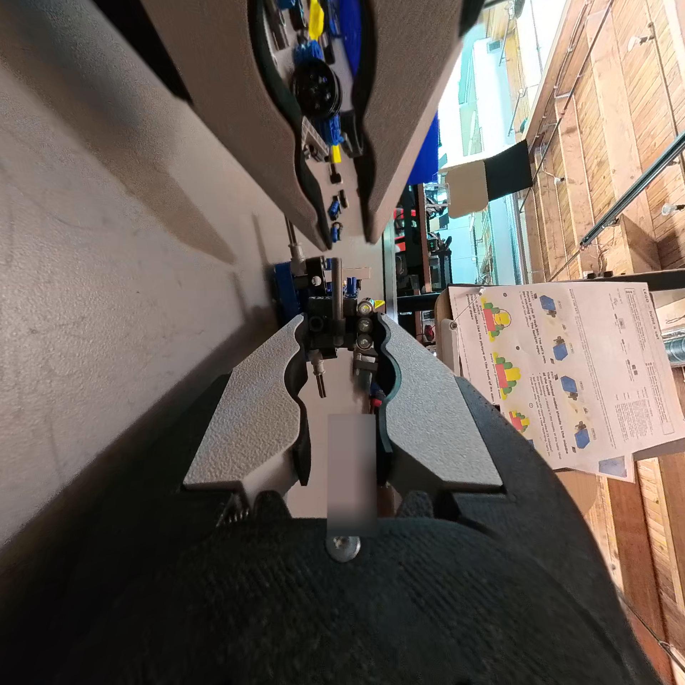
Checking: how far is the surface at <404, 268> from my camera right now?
Approx. 2669 mm
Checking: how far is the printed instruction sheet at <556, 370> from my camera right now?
Approx. 448 mm
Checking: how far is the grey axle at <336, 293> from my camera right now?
Approx. 127 mm
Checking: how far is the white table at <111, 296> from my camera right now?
Approx. 77 mm
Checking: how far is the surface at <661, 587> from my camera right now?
Approx. 3706 mm
